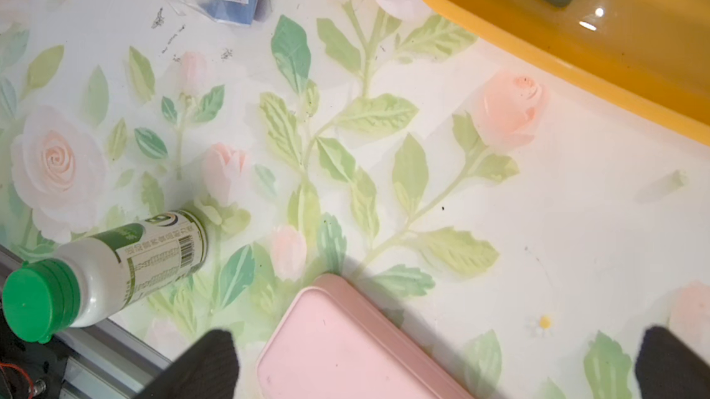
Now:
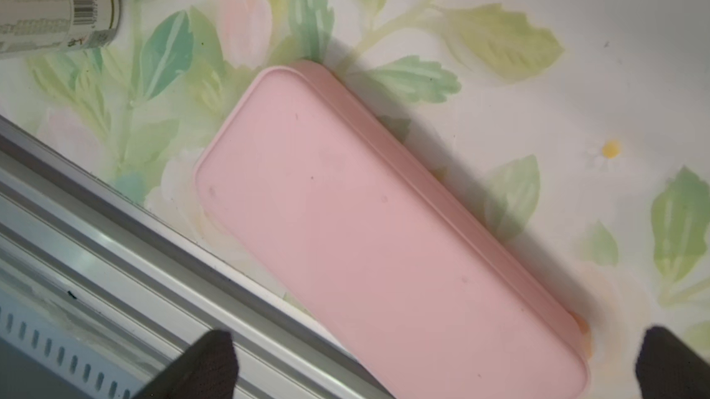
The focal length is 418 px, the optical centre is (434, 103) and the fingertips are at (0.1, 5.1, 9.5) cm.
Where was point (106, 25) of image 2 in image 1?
[198, 260]
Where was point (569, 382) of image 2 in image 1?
out of view
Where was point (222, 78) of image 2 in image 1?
[274, 288]
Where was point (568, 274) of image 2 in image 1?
out of view
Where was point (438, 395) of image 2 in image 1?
out of view
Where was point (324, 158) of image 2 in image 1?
[344, 351]
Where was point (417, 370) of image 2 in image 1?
out of view
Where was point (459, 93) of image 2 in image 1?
[435, 288]
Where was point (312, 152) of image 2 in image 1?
[336, 346]
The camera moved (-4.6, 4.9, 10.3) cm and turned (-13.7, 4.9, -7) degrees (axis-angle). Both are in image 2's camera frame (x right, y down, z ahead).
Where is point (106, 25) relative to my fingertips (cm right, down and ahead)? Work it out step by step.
In image 1: (198, 260)
Lens distortion: small, but non-square pixels can throw off triangulation
Depth by eye ~ 21.6 cm
Right of the camera ~ -16.9 cm
Down from the camera ~ -3.8 cm
From the fingertips = (right, down, depth) - fingertips = (-16.9, -3.8, 21.6) - (0.1, 5.1, 9.5) = (-17.0, -8.9, 12.1) cm
Would the fingertips close on that exact spot? no
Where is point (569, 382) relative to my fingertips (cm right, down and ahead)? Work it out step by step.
In image 1: out of view, so can't triangulate
Depth by eye ~ 18.6 cm
Right of the camera ~ 6.0 cm
Down from the camera ~ 11.5 cm
From the fingertips = (right, down, depth) - fingertips = (6.0, 11.5, 18.6) - (0.1, 5.1, 9.5) = (5.9, 6.4, 9.1) cm
Would the fingertips close on that exact spot? no
